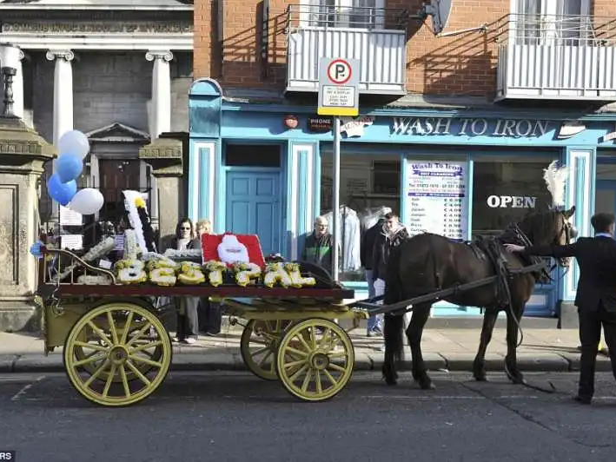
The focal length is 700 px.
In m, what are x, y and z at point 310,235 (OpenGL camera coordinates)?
(0.04, -0.07, -11.02)

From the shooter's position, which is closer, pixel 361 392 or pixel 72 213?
pixel 361 392

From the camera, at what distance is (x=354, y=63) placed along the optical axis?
842cm

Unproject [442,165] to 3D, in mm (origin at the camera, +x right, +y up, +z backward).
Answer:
(2265, 1103, -11838)

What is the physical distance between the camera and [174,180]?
1133 centimetres

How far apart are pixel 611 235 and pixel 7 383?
6.35 metres

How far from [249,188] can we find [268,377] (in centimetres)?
492

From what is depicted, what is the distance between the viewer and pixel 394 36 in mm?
11319

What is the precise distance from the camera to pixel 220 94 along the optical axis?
36.4 feet

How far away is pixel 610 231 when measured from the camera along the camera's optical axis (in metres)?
6.84

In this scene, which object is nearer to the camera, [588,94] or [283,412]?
[283,412]

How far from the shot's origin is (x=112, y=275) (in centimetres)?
620

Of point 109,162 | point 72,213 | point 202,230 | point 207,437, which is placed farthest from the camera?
point 109,162

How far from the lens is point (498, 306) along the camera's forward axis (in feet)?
25.1

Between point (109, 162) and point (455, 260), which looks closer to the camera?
point (455, 260)

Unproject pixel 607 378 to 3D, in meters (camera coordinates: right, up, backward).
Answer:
(3.53, -1.73, -8.29)

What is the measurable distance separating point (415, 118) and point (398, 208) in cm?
154

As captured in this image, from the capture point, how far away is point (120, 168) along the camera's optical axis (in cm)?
2585

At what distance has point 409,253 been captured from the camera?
729 cm

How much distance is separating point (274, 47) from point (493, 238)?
5.40 meters

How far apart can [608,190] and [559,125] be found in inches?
74.5

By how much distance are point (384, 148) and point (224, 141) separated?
8.68ft

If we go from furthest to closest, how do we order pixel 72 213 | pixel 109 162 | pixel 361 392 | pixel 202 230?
pixel 109 162 → pixel 72 213 → pixel 202 230 → pixel 361 392
